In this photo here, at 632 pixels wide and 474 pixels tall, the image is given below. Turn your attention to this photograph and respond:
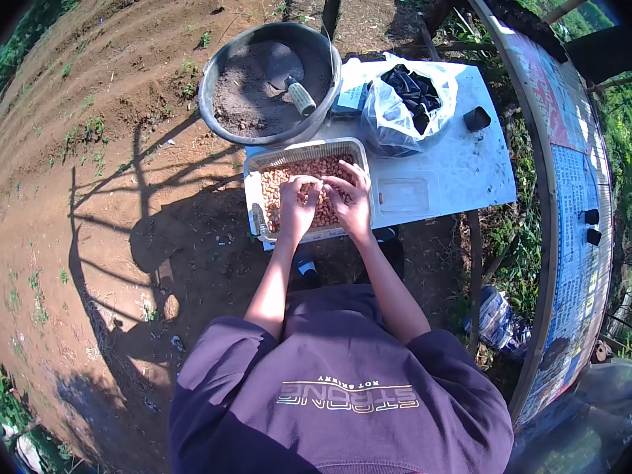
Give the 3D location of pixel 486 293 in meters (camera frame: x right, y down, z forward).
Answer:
(0.982, 0.322, 1.124)

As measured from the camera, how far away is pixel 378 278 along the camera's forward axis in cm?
43.4

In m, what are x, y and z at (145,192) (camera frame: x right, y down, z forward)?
(-0.925, -0.247, 1.071)

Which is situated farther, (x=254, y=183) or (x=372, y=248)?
(x=254, y=183)

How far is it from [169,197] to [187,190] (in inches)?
4.78

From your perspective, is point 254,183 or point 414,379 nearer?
point 414,379

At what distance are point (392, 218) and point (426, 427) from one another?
514 mm

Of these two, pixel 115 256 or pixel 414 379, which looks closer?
pixel 414 379

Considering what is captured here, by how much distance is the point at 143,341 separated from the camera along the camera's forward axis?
116.9 cm

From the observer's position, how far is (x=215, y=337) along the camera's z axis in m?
0.313

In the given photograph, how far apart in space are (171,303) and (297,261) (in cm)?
75.0

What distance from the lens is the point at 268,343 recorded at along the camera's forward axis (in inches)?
13.63

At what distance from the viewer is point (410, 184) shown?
0.601 m

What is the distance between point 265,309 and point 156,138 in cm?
140.4

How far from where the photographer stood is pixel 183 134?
4.016ft

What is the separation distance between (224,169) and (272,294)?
95.6 centimetres

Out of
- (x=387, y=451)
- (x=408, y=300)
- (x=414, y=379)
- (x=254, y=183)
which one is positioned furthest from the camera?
(x=254, y=183)

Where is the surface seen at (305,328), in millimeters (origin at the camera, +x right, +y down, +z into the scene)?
(-17, 145, 366)

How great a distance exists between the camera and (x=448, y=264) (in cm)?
125.0

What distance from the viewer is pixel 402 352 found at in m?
0.292

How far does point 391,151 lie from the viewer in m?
0.513

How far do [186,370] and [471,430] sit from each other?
0.344m

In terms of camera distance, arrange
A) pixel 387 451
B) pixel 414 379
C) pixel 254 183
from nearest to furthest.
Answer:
pixel 387 451 → pixel 414 379 → pixel 254 183
